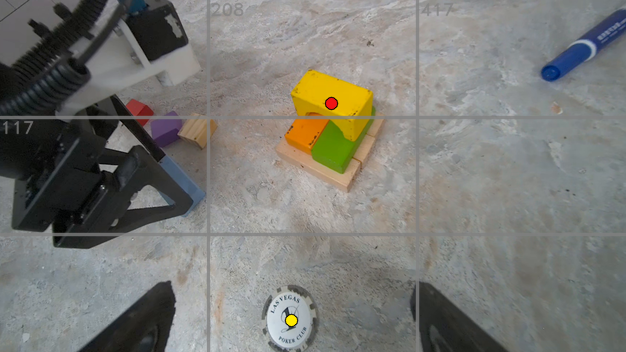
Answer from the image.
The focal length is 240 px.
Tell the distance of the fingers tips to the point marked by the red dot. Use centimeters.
13.0

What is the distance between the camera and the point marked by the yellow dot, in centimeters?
17.3

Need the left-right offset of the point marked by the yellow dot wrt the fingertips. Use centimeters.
right: 0.3

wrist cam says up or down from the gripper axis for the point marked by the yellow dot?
down

